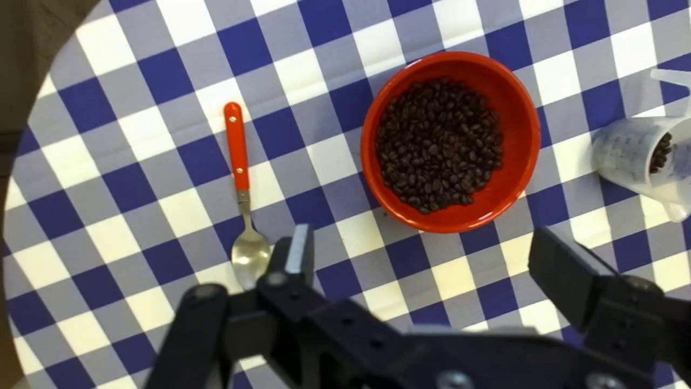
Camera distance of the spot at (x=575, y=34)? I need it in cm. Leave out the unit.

39.4

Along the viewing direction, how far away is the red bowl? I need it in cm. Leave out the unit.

36.9

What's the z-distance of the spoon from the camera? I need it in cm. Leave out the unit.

40.4

